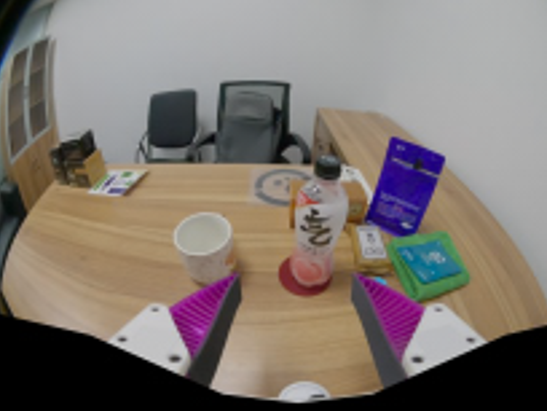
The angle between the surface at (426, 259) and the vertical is 85 degrees.
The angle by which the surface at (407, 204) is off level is 80 degrees.
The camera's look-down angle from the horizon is 37 degrees.
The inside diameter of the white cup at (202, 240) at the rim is 0.08 m.
